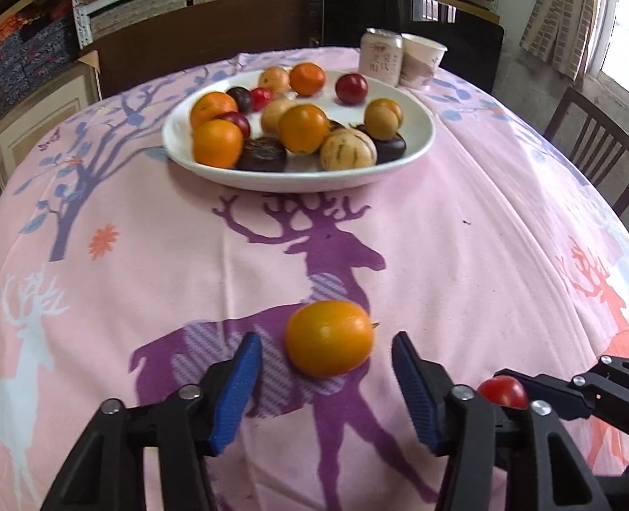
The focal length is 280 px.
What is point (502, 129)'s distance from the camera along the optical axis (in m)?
0.298

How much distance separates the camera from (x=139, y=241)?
0.579ft

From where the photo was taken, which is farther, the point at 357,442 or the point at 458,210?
the point at 458,210

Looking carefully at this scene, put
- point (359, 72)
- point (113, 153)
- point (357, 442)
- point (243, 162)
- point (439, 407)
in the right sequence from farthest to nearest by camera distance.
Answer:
point (359, 72) → point (113, 153) → point (243, 162) → point (357, 442) → point (439, 407)

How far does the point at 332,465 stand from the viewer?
10.5 cm

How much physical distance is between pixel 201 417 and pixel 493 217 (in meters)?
0.245

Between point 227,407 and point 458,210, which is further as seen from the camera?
point 458,210

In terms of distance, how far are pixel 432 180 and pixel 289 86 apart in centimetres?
20.5

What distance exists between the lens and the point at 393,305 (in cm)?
15.5

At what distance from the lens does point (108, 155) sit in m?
0.247

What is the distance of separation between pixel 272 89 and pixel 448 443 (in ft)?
1.103

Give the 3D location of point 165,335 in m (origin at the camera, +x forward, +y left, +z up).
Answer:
(0.139, 0.085, -0.044)

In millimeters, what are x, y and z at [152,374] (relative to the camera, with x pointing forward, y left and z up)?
(126, 90, -63)

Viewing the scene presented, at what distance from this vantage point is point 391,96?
11.08 inches

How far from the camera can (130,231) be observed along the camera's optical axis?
0.597 feet

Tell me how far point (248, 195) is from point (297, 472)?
18.1 cm

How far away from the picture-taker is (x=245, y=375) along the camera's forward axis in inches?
3.68

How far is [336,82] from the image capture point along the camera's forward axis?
0.283m

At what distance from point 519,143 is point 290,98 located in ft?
0.992

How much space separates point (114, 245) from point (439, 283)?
232 millimetres

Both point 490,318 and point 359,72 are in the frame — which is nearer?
point 490,318

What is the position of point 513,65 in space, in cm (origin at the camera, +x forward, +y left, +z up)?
(97.4, -105.9, 106.2)

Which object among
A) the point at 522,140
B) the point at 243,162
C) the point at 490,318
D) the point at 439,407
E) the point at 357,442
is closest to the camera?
the point at 439,407
